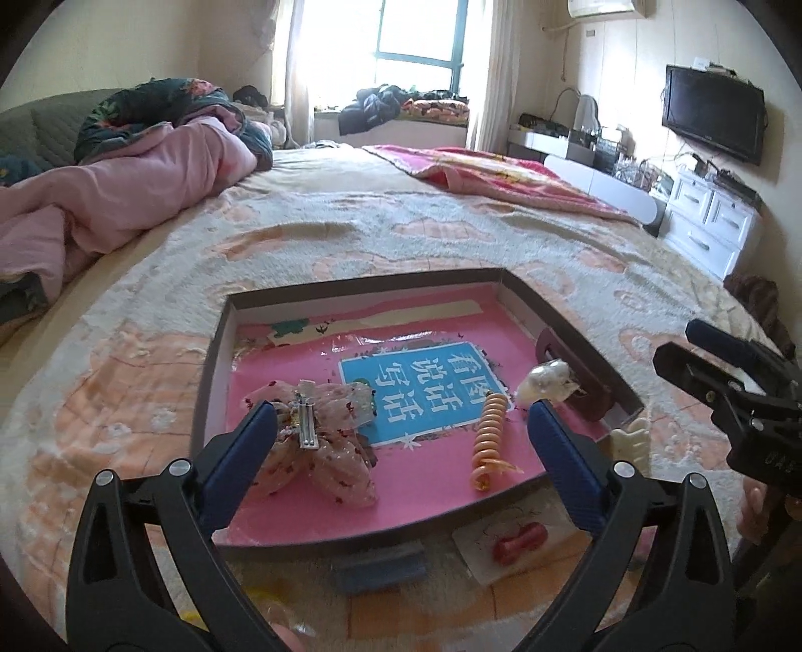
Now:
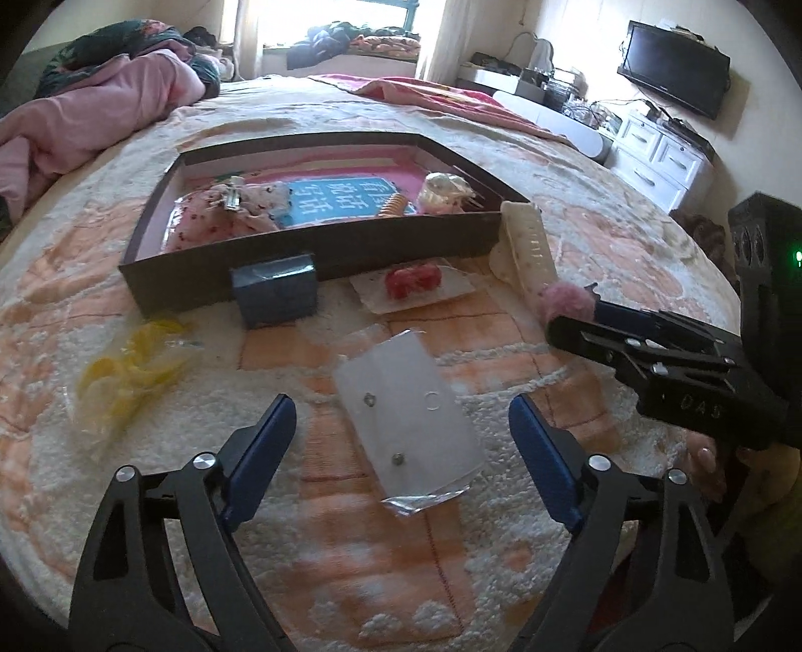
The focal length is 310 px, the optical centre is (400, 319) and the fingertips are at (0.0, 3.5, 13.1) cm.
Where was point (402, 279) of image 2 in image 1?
[509, 552]
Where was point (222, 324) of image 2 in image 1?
[321, 588]
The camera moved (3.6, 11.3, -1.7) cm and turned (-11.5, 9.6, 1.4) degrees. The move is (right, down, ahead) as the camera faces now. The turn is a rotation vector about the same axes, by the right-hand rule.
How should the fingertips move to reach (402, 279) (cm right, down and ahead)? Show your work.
In image 1: (509, 552)
Lens distortion: too large to triangulate
Depth ~ 16.3 cm
Right of the camera = (x - centre x) * depth / focal length = (402 - 400) * 16.3 / 310 = 0.1 cm
Down from the camera = (y - centre y) * depth / focal length = (279 - 319) * 16.3 / 310 = -2.1 cm
From the fingertips = (right, down, depth) - fingertips = (0.1, -2.1, 16.3) - (0.0, 3.5, 13.1) = (0.1, -5.6, 3.2) cm
Between the fingers? no
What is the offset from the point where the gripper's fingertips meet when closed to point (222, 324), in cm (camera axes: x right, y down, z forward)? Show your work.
In image 1: (321, 588)
Lens distortion: too large to triangulate
Depth ~ 14.3 cm
Right of the camera ~ -9.3 cm
Down from the camera ~ 0.2 cm
From the fingertips = (right, down, depth) - fingertips = (-9.3, 0.2, 14.3) - (0.0, 3.5, 13.1) = (-9.3, -3.3, 1.2) cm
Between the fingers? no
